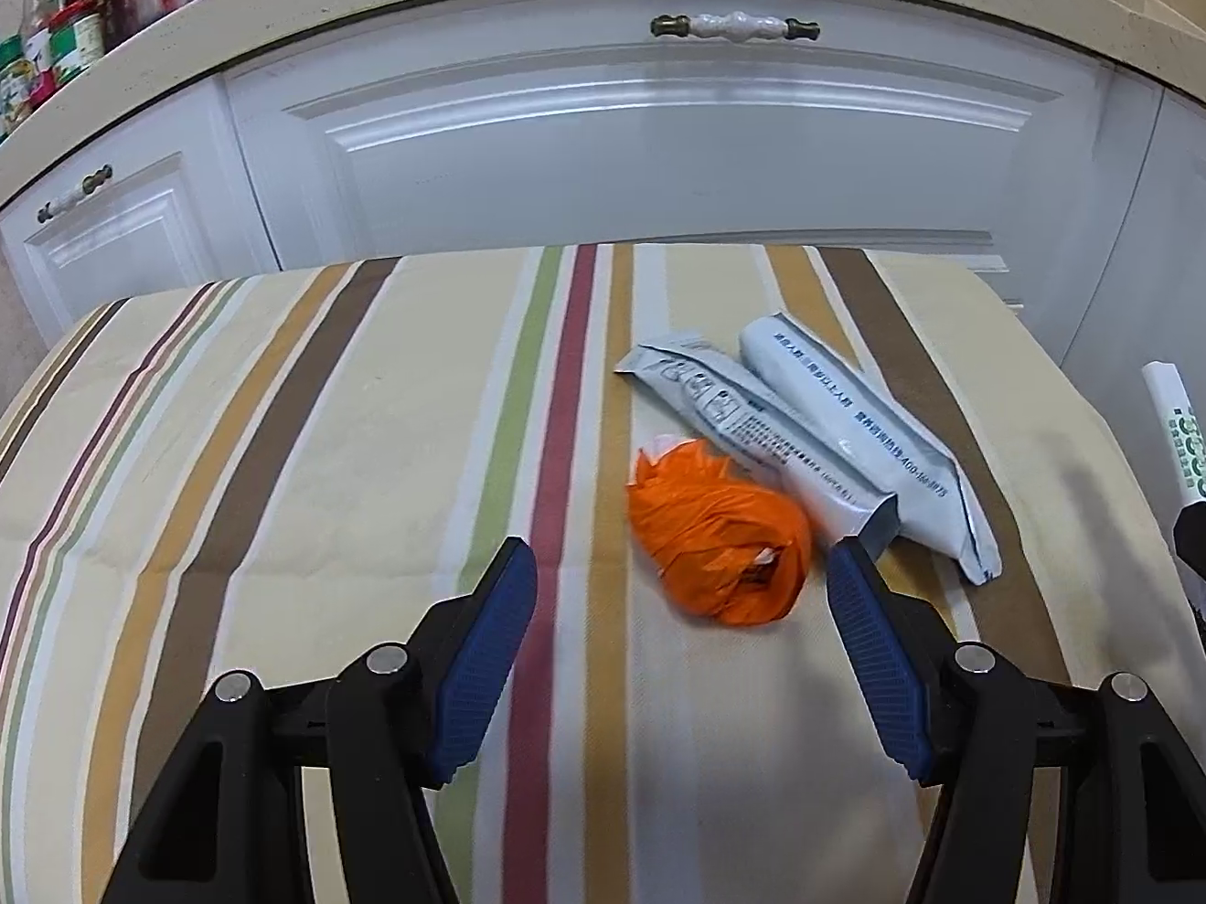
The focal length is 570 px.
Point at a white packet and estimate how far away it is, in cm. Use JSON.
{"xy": [898, 454], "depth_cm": 17.3}
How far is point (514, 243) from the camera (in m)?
0.424
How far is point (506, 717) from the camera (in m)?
0.133
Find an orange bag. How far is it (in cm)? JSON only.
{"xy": [725, 541], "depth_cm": 13.8}
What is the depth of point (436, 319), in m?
0.265
